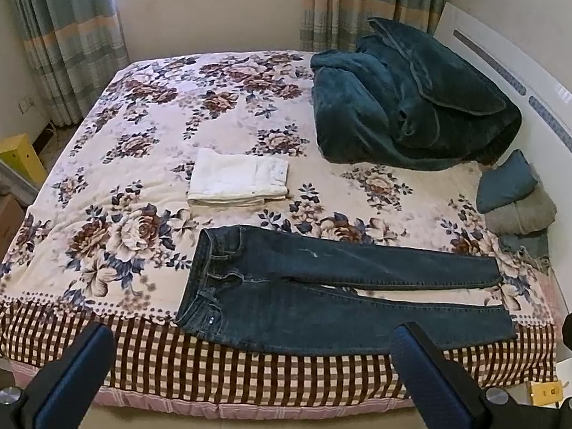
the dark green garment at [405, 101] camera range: 0.886 m.
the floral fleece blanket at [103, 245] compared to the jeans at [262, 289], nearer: The jeans.
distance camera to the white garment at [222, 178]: 0.960 m.
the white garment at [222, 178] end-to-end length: 0.282 m.
